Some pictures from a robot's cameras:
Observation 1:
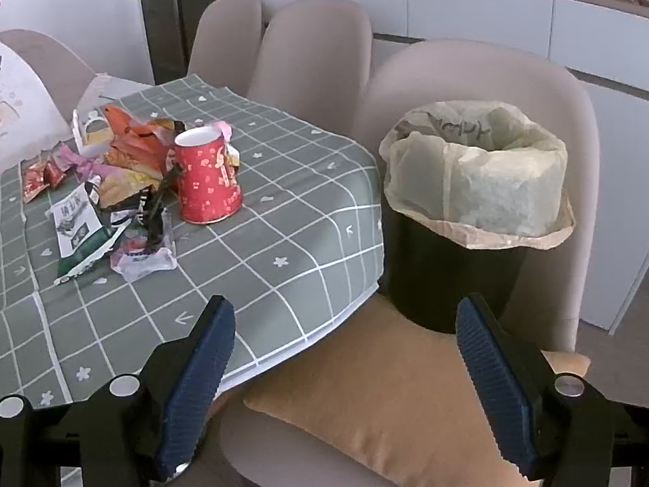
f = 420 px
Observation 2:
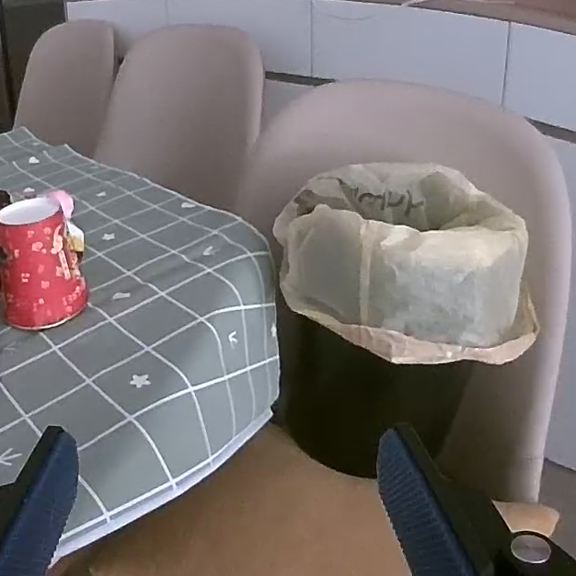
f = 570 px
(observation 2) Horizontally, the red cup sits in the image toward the left.
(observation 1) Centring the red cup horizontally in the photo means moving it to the right.
